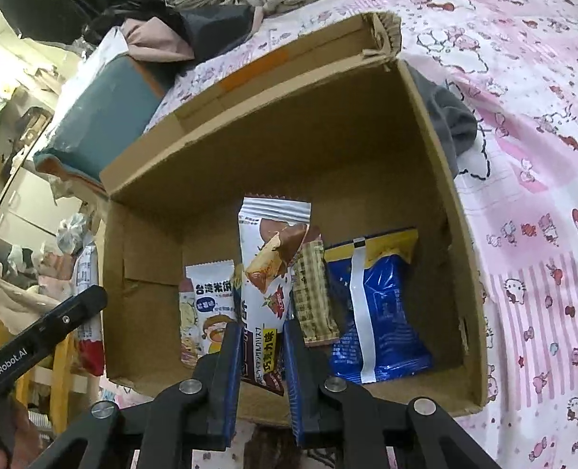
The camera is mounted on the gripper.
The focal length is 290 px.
### In this picture, how far from the camera is the surface at 115,177 (meters)?
0.27 metres

### Checking: how far is the surface at 492,144 from my camera right now (meters)?
0.21 metres

### For this image, determine the depth of the blue snack bag. Use meters.
0.17 metres

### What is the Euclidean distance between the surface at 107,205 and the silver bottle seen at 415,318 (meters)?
silver bottle not visible

